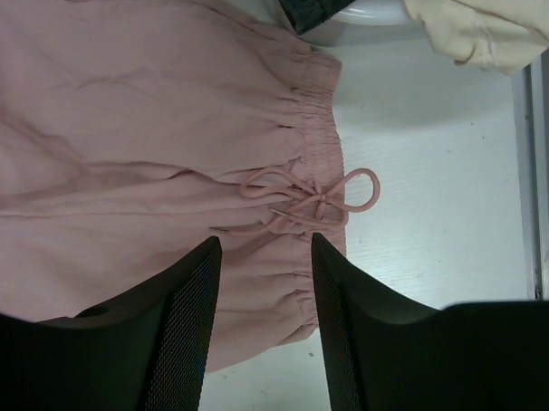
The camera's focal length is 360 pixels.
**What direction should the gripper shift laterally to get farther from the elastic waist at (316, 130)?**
left

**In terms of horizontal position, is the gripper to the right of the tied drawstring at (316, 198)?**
no

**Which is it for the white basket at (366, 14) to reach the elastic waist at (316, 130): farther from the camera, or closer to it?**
farther

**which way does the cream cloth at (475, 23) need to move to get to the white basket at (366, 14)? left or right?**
left

